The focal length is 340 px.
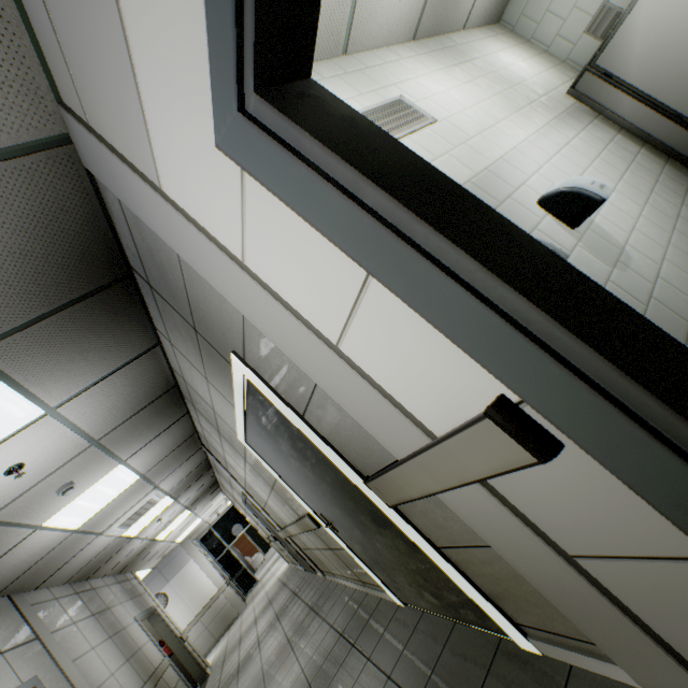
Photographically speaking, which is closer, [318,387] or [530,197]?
[318,387]

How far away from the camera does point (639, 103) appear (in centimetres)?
303

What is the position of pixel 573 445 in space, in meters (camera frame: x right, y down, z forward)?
(0.54, 0.24, 0.81)

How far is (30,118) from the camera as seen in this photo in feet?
4.94

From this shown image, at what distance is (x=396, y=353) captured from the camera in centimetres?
105

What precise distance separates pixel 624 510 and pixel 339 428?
3.68 feet

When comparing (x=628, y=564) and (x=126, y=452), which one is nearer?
(x=628, y=564)

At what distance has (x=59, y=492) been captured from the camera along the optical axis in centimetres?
373

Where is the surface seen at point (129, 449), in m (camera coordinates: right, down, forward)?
(-2.74, 1.35, 4.39)

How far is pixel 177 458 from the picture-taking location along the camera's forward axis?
19.8ft

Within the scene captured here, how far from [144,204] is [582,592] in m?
2.25

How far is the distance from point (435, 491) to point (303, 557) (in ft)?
21.7

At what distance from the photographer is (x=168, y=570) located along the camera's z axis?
12.3 metres

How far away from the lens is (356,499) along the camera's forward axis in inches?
85.0

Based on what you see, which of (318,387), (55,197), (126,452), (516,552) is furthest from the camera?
(126,452)

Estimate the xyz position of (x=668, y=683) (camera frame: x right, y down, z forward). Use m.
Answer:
(1.02, 1.06, 1.08)

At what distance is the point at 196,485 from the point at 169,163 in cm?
878

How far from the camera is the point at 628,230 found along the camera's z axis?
2.33 metres

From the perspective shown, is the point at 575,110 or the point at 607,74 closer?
the point at 607,74

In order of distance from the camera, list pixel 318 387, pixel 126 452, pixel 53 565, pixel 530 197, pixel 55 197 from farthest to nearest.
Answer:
1. pixel 53 565
2. pixel 126 452
3. pixel 530 197
4. pixel 55 197
5. pixel 318 387

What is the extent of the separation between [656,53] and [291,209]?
3.80 m

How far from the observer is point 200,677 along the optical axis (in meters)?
8.35

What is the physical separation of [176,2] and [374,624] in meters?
4.32
